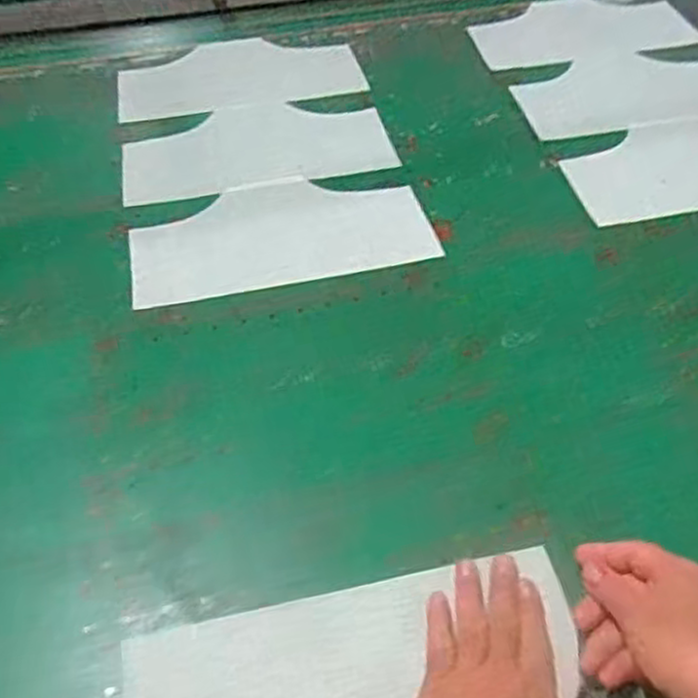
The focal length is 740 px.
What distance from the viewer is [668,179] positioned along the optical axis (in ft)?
2.94

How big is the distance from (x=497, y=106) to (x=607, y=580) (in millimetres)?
674

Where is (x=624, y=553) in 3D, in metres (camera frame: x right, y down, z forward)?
(0.202, 0.150, 0.540)

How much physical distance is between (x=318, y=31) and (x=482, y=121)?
0.31 meters

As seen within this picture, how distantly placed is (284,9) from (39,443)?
0.87 meters

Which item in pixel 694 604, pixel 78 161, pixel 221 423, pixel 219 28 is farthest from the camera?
pixel 219 28

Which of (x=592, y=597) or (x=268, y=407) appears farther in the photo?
(x=268, y=407)

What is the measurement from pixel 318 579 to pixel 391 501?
0.319 feet

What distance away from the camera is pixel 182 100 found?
1.00 meters

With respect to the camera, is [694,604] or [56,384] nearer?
[694,604]

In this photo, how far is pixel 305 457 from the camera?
0.66m

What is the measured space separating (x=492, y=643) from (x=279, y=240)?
0.48 m

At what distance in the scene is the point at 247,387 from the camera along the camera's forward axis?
0.71m

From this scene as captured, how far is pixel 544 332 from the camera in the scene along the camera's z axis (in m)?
0.75

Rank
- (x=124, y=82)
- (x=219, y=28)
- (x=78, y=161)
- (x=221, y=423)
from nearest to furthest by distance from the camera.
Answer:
1. (x=221, y=423)
2. (x=78, y=161)
3. (x=124, y=82)
4. (x=219, y=28)

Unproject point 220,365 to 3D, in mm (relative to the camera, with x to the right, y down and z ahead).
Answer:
(-126, 16, 725)

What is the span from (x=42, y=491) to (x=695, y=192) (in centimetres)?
78.0

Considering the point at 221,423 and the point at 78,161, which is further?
the point at 78,161

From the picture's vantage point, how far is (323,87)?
1017 mm

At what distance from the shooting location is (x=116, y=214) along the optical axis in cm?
86.5

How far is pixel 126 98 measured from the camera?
3.318 ft

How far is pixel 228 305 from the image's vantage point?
77.3cm

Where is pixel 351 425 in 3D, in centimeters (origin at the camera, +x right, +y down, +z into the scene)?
(0.2, 7.1, 68.0)
